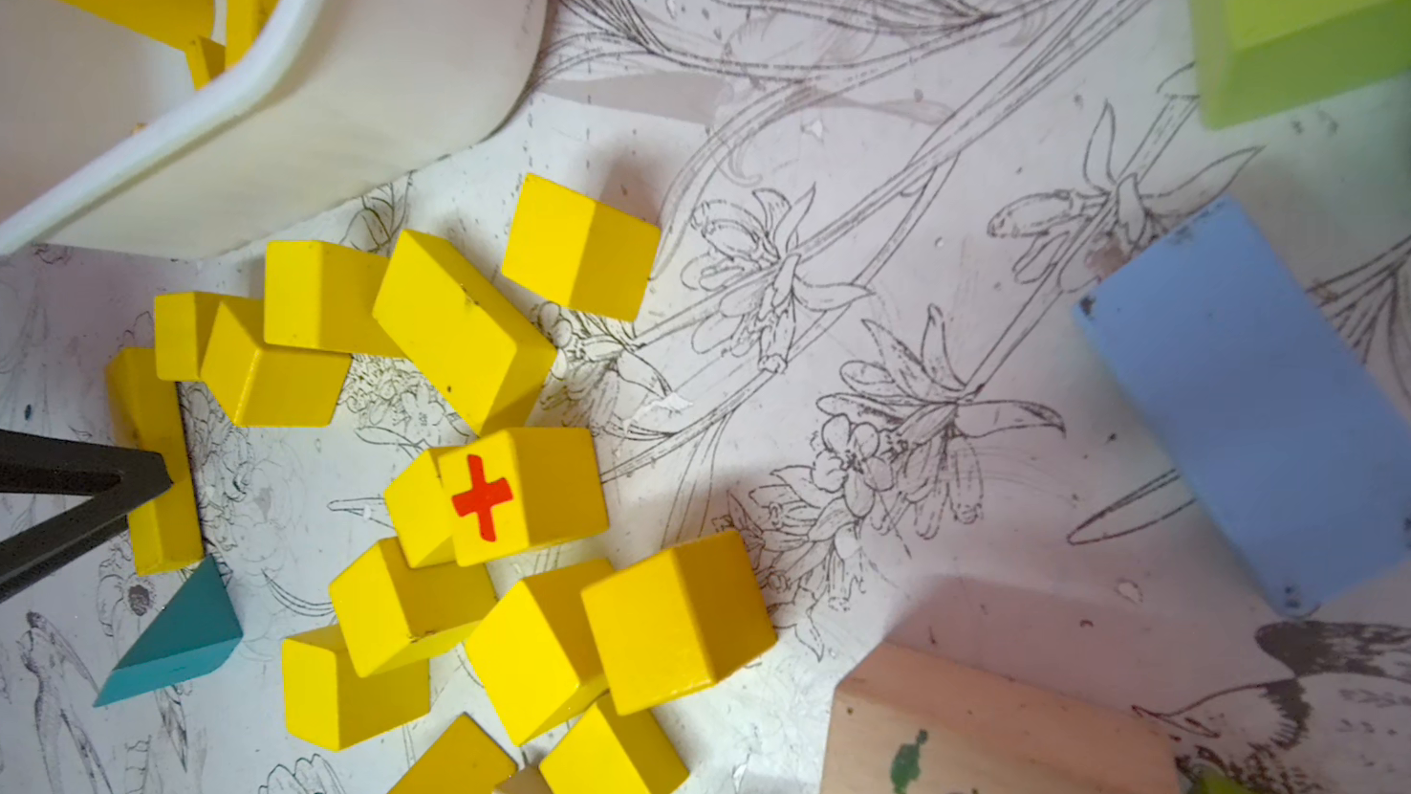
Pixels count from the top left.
Operator: To move the yellow block at (445, 313) away from the middle of the image, do I slide it right or left?
Robot: Left.
Operator: Would taping a card over the right half of the image leave the white tub at (387, 66) mostly uncovered?
Robot: Yes.
Operator: Would shifting the yellow block at (445, 313) to the left, in the camera's view, reduce its clearance from the yellow cube at (681, 620)?
Robot: No.
